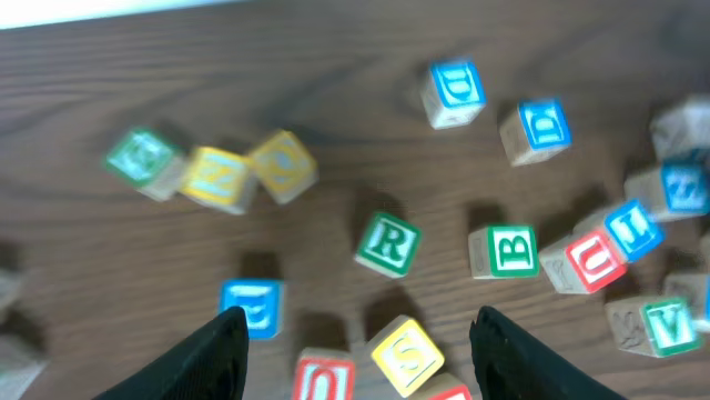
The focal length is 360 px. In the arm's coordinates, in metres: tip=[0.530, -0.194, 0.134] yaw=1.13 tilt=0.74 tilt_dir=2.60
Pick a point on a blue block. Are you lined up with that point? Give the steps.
Blue block: at (635, 231)
Spot straight below the gripper: (335, 312)
Offset right in the image ~ 0.184 m
Offset up in the image ~ 0.050 m
Image right, in the arm's axes = (cos(yaw), sin(yaw)) = (cos(1.13), sin(1.13)) = (0.427, 0.904)
Image up, in the arm's axes = (-sin(yaw), cos(yaw)) = (-0.904, 0.427)
Move = offset right * image right + offset up * image up = 0.184 * (0.427, 0.904) + 0.050 * (-0.904, 0.427) = (0.033, 0.188) m
Target = tip + move = (0.530, -0.194) + (0.033, 0.188) = (0.563, -0.006) m
Length of the move = sqrt(0.033**2 + 0.188**2) = 0.191 m
Lined up (within 0.02 m)? 0.191 >= 0.02, so no
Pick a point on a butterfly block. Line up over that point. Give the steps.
Butterfly block: at (536, 137)
Spot straight below the gripper: (335, 312)
Offset right in the image ~ 0.126 m
Offset up in the image ~ 0.111 m
Image right, in the arm's axes = (cos(yaw), sin(yaw)) = (cos(1.13), sin(1.13)) = (0.427, 0.904)
Image up, in the arm's axes = (-sin(yaw), cos(yaw)) = (-0.904, 0.427)
Move = offset right * image right + offset up * image up = 0.126 * (0.427, 0.904) + 0.111 * (-0.904, 0.427) = (-0.047, 0.161) m
Target = tip + move = (0.530, -0.194) + (-0.047, 0.161) = (0.483, -0.033) m
Length of the move = sqrt((-0.047)**2 + 0.161**2) = 0.168 m
Lined up to begin with (within 0.02 m)? 0.168 >= 0.02, so no
